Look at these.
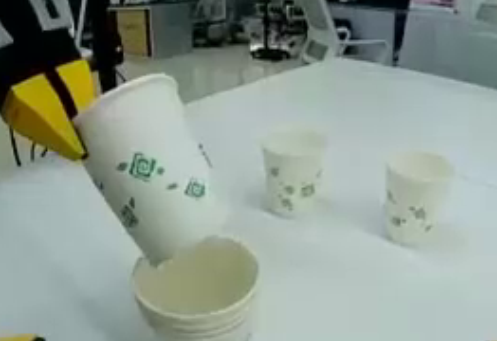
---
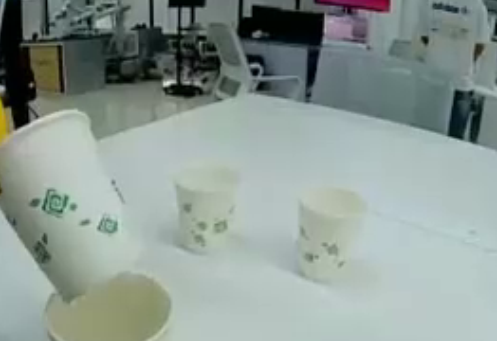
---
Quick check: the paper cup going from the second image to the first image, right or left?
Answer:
Right
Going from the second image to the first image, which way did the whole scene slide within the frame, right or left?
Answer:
Right
